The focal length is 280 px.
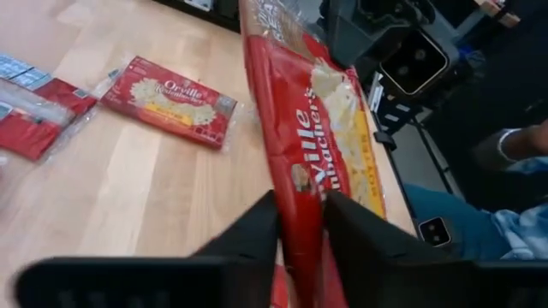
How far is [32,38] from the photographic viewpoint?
0.357 meters

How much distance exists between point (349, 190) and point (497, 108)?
261.8cm

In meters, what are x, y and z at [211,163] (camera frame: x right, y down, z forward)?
(-0.085, 0.009, 0.363)

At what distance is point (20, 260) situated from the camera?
226 mm

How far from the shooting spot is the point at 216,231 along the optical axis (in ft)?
1.026

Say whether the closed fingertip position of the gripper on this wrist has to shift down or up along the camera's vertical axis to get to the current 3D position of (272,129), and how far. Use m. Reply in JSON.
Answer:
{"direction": "up", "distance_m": 0.029}

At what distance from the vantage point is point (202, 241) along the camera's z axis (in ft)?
0.980

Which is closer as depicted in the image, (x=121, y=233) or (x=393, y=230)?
(x=393, y=230)

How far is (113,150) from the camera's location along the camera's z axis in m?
0.316

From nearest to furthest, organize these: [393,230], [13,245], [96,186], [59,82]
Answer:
[393,230]
[13,245]
[96,186]
[59,82]

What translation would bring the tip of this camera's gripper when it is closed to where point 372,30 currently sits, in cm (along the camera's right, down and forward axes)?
(5.3, -10.2, 7.1)

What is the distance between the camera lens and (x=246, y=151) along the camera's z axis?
0.402 meters

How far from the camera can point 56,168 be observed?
0.278 m

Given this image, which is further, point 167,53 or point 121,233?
point 167,53

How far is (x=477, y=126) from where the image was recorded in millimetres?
2234

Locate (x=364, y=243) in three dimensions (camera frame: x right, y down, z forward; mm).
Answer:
(22, 21, 68)

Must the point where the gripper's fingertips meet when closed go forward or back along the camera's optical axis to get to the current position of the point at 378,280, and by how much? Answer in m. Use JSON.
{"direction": "back", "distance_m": 0.048}

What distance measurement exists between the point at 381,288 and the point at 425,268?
0.060 feet

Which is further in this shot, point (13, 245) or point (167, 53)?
point (167, 53)

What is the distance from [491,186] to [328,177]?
255.1 centimetres

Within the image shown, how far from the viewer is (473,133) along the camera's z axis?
2.249 meters

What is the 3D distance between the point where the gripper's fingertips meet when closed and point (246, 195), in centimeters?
25.5

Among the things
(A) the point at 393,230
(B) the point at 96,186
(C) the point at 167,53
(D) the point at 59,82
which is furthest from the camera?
(C) the point at 167,53

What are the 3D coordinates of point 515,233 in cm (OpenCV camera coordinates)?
(66.5, 21.4, 76.4)

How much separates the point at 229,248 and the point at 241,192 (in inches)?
11.73

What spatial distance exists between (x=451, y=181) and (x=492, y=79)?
0.870 metres

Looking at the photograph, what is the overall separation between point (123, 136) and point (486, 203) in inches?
99.87
